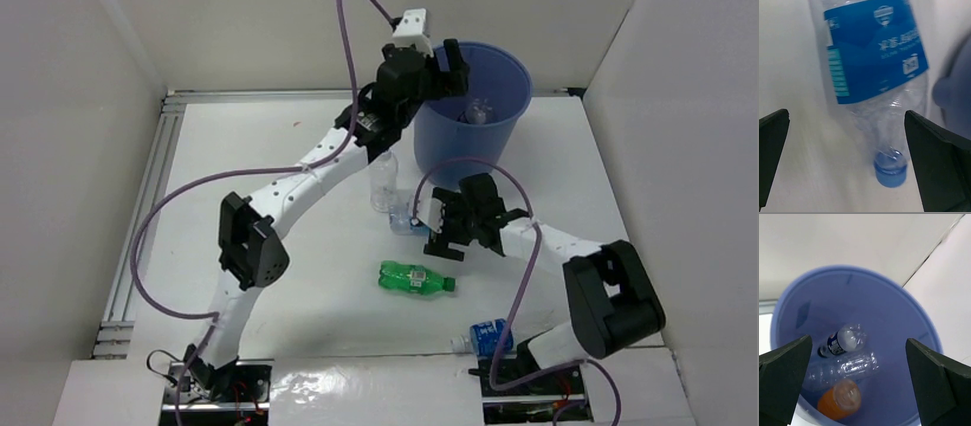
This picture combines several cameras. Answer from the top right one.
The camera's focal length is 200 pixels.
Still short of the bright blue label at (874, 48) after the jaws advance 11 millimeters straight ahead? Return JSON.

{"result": true}

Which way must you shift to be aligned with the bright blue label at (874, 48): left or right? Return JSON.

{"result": "right"}

